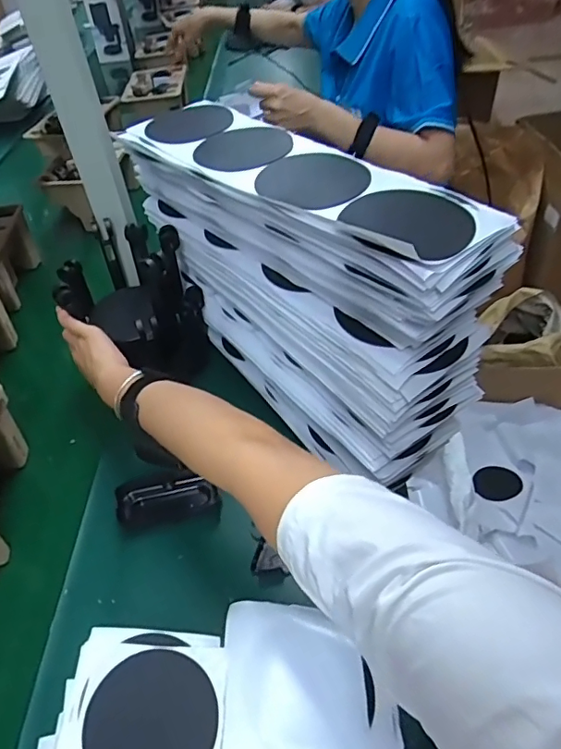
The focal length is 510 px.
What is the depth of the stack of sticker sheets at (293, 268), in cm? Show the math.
Endpoints: (115, 134), (504, 279)
Actual span: about 42.9 cm
Span in the image = sqrt((504 - 115)^2 + (279 - 134)^2) = 415 px
Distance from the camera = focal length * actual span / span in the image = 510 * 42.9 / 415 = 52.7 cm
